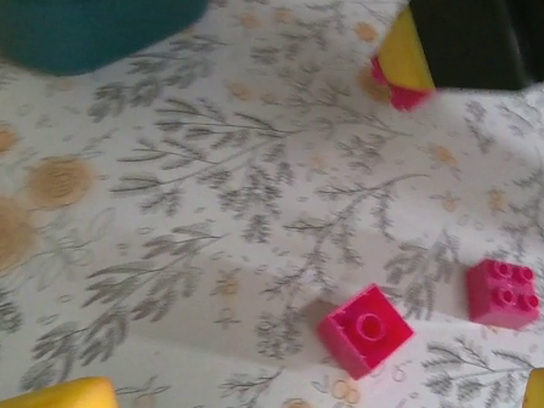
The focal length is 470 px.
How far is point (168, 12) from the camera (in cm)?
27.0
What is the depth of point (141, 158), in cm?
25.2
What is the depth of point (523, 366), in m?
0.259
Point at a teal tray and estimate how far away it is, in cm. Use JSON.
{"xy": [73, 26], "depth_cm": 22.7}
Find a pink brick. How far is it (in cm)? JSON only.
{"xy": [503, 296], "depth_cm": 24.8}
